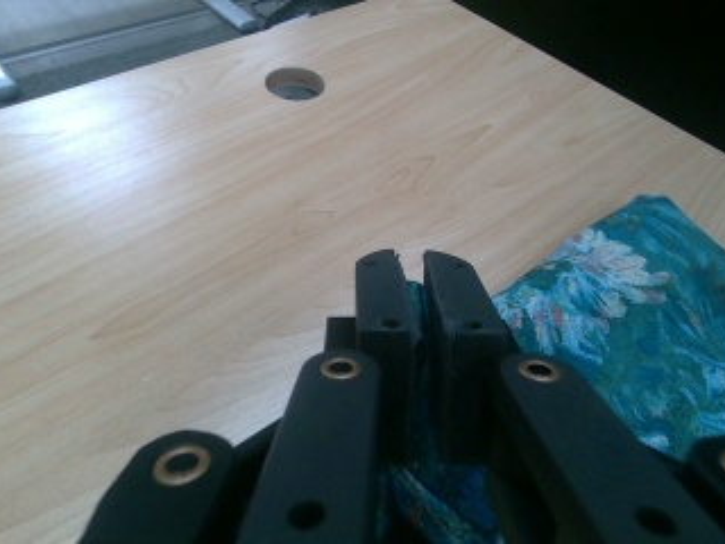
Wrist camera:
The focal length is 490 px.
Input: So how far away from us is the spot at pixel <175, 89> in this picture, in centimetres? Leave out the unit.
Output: 38.1
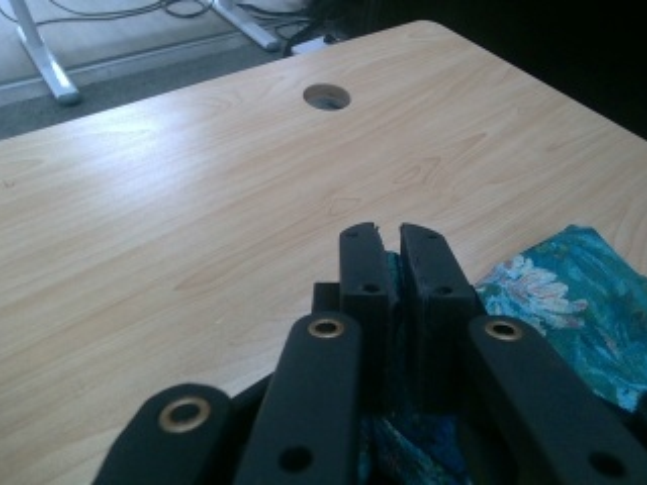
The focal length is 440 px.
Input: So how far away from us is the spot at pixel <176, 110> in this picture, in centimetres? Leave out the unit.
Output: 41.1
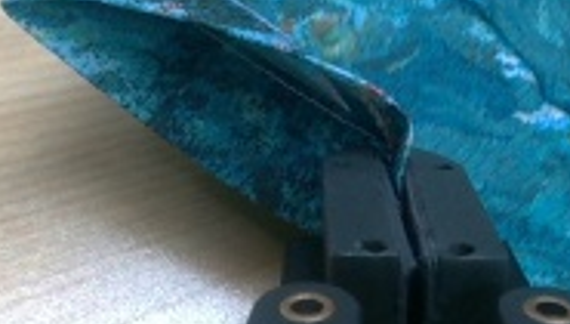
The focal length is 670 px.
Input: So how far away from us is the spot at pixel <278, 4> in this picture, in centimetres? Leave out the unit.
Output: 13.6
